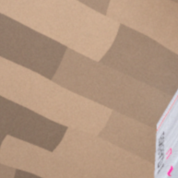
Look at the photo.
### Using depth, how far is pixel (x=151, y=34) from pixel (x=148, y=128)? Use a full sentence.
Between pixel (x=151, y=34) and pixel (x=148, y=128), the distance is 5.1 cm.

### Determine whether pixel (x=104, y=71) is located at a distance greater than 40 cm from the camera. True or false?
False.

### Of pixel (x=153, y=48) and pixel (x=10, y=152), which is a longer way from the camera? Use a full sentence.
Of the two, pixel (x=153, y=48) and pixel (x=10, y=152), the farther is pixel (x=10, y=152).

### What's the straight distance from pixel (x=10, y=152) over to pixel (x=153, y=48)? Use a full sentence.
The Euclidean distance from pixel (x=10, y=152) to pixel (x=153, y=48) measures 10.0 cm.

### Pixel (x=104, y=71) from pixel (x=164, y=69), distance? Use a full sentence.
The real-world distance between pixel (x=104, y=71) and pixel (x=164, y=69) is approximately 3.0 cm.

